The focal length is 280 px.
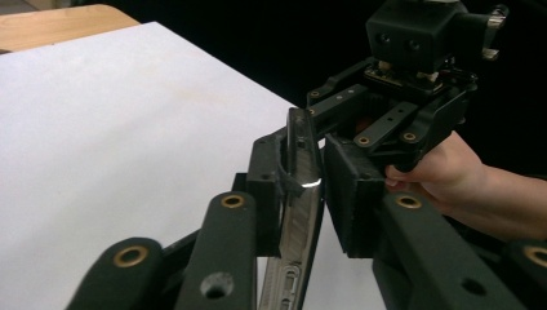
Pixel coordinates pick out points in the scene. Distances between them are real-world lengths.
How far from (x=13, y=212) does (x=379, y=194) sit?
0.865 feet

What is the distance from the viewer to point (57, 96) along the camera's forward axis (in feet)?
0.985

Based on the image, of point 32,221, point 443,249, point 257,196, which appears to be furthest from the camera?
point 32,221

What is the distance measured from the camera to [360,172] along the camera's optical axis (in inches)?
3.10

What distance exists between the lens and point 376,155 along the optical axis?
0.140 metres

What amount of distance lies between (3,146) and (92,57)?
17.7 cm

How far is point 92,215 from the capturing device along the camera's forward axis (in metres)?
0.232

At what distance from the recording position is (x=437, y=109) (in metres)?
0.146

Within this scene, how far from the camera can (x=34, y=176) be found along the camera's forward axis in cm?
23.4

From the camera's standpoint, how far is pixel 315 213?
83 millimetres

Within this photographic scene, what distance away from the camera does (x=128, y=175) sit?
0.890ft

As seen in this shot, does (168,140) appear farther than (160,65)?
No

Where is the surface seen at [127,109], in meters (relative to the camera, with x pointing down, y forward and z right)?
(-0.054, 0.331, -0.174)

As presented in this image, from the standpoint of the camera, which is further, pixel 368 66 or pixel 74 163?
pixel 74 163

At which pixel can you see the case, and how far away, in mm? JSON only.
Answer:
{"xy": [299, 194], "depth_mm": 81}

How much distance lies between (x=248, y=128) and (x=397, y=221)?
346mm

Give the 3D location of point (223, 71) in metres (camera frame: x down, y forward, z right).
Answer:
(-0.143, 0.480, -0.085)

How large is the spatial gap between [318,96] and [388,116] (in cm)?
5.1
